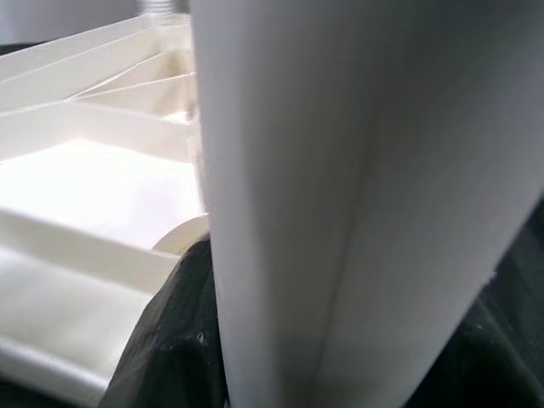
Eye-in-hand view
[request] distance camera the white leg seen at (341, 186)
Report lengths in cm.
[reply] 5.3 centimeters.
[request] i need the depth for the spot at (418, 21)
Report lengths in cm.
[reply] 4.3 centimeters.
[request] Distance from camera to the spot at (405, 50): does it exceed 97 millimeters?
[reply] No.
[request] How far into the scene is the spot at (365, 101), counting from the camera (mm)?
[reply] 48 millimeters.
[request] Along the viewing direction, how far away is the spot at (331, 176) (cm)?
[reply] 5.3 centimeters.
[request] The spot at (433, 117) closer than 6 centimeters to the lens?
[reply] Yes.
